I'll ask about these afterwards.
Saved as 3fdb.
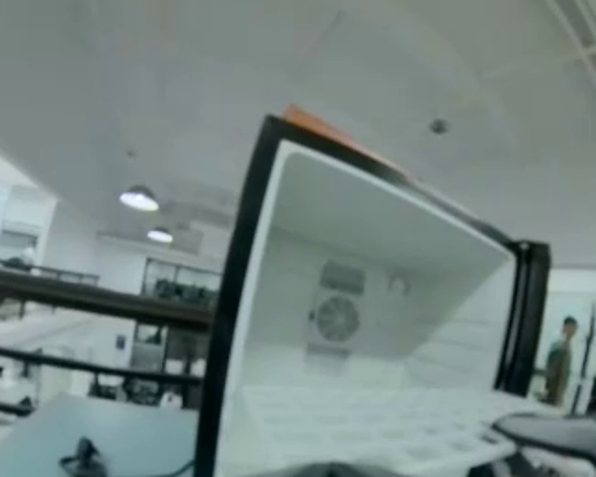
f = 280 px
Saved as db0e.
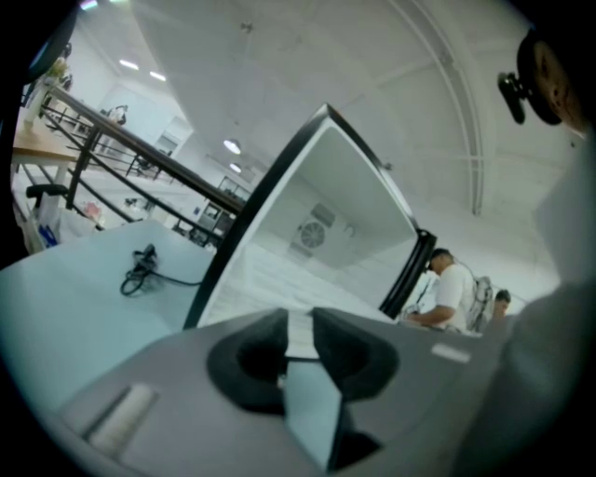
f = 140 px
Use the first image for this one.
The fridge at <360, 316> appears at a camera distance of 0.489 metres.
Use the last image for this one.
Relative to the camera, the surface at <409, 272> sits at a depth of 0.314 metres.
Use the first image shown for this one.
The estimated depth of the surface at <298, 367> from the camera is 0.438 metres.
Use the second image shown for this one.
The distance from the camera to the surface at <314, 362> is 0.324 metres.
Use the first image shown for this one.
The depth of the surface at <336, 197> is 0.338 metres.
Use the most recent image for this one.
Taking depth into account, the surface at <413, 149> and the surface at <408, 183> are 0.943 metres apart.
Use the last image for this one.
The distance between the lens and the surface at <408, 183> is 2.625 metres.
